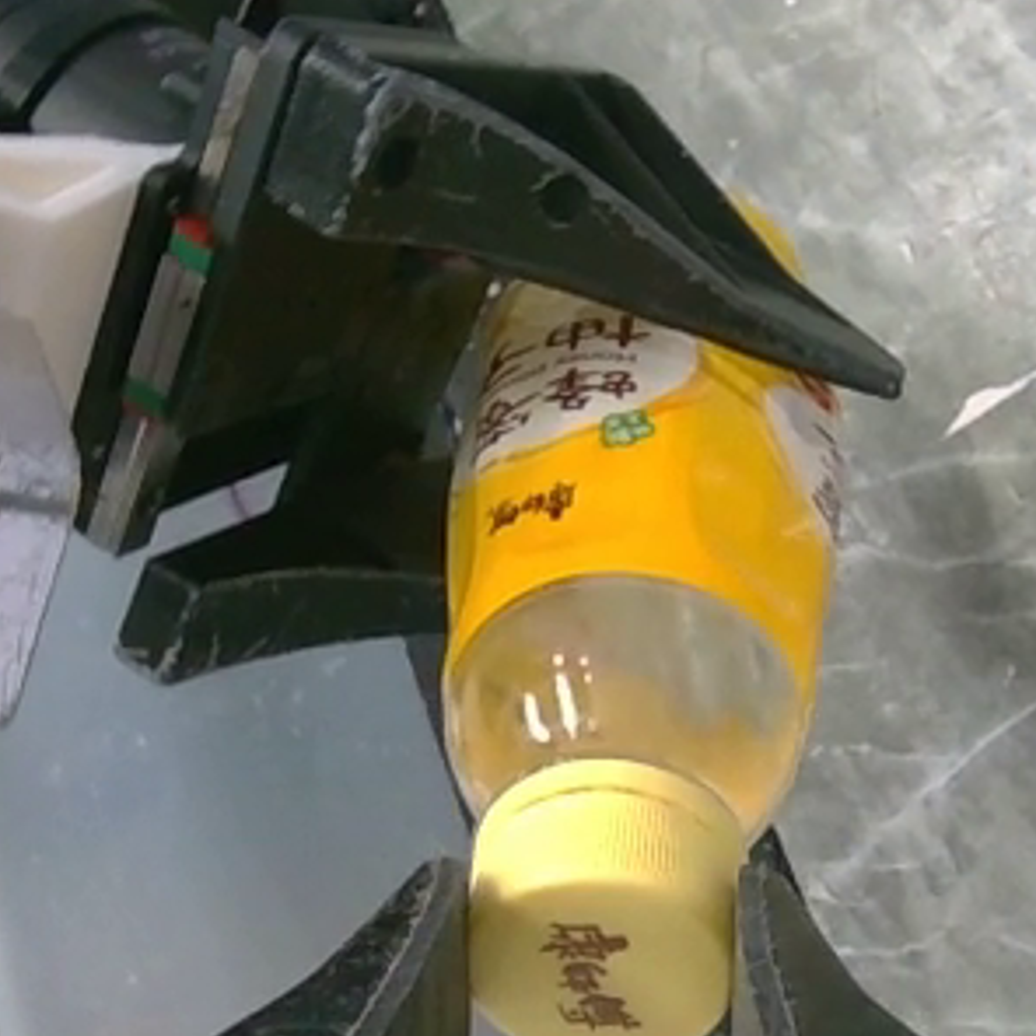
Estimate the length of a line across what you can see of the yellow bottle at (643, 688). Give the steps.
Actual size ≈ 5.0 cm
Edges: (450, 661), (811, 713)
Size in the image = √((811 - 450)² + (713 - 661)²) = 365 px
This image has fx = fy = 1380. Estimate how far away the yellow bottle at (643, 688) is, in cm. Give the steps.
Distance from the camera = focal length · actual size / size in the image = 1380 · 5.0 / 365 = 18.9 cm
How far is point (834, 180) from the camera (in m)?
0.41
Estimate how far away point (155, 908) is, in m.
0.63
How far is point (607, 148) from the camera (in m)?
0.24
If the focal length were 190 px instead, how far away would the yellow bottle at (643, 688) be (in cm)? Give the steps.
Distance from the camera = focal length · actual size / size in the image = 190 · 5.0 / 365 = 2.6 cm
